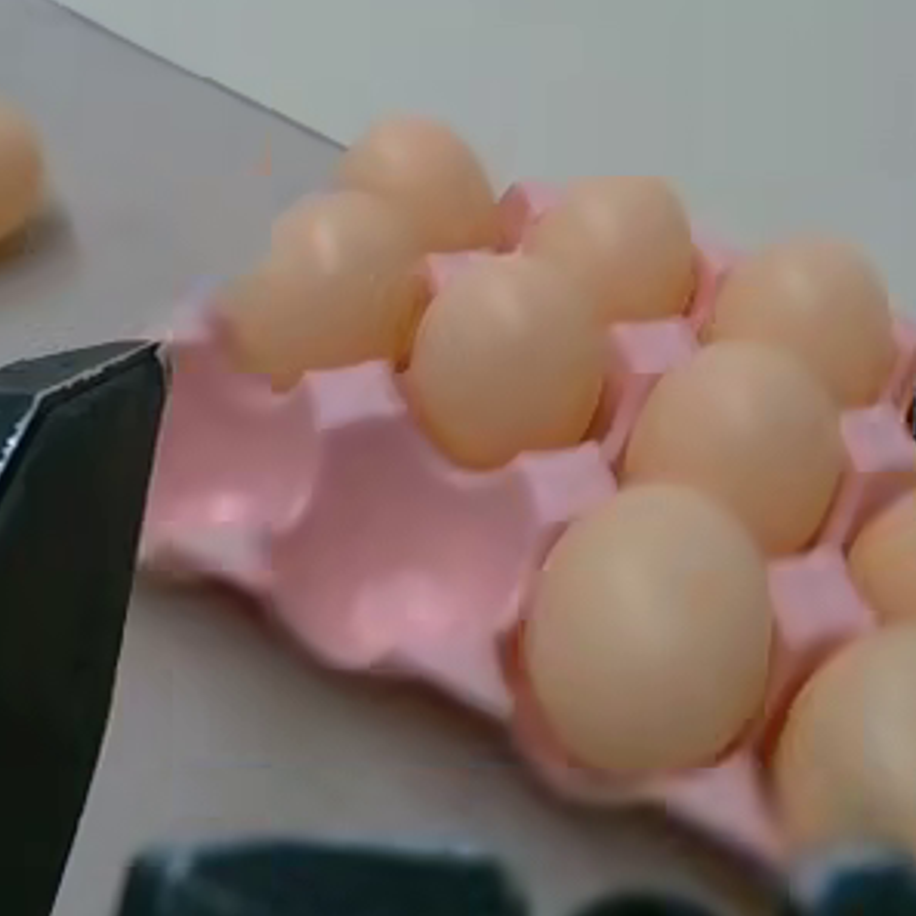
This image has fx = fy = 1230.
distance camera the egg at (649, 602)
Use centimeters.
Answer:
about 18.8cm
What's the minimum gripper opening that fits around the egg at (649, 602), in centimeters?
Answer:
about 3.9cm
